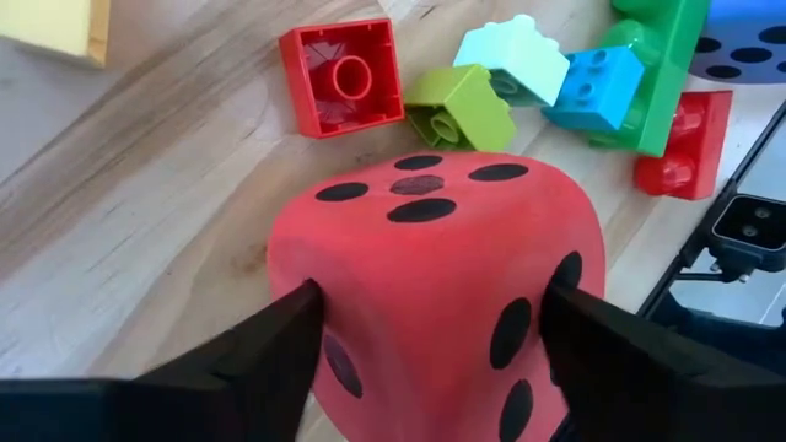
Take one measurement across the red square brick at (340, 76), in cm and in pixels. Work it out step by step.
Physical span ≈ 3.6 cm
Opposite edges: (289, 87), (397, 65)
Span in pixels = sqrt((397 - 289)^2 + (87 - 65)^2) = 110 px
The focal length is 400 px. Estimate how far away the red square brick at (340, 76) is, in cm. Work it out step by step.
Distance from the camera = focal length * physical span / span in pixels = 400 * 3.6 / 110 = 13.1 cm
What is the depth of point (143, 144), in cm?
11.9
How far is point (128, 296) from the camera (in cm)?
12.8
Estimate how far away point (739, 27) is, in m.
0.195
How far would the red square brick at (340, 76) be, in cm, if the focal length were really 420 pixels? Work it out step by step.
Distance from the camera = focal length * physical span / span in pixels = 420 * 3.6 / 110 = 13.7 cm
